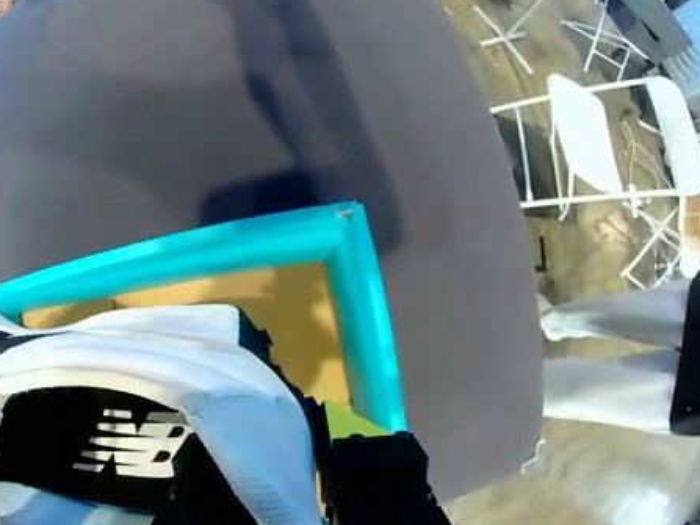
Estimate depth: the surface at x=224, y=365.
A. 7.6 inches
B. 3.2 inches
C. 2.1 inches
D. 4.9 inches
B
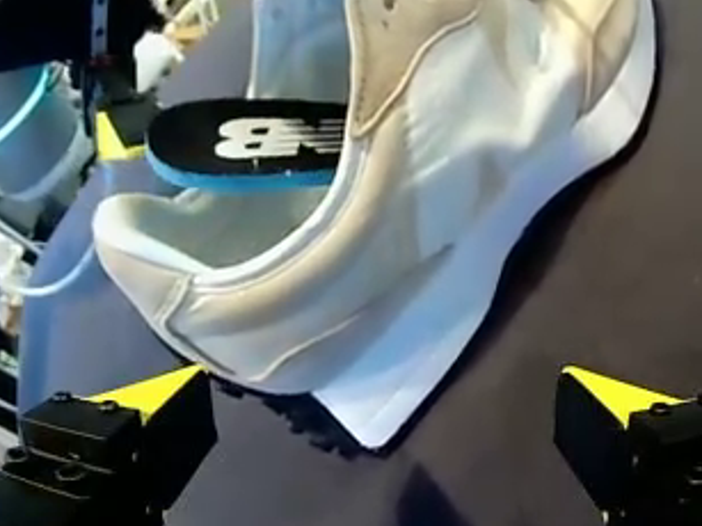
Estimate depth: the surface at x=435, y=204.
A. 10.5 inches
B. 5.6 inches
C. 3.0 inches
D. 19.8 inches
B
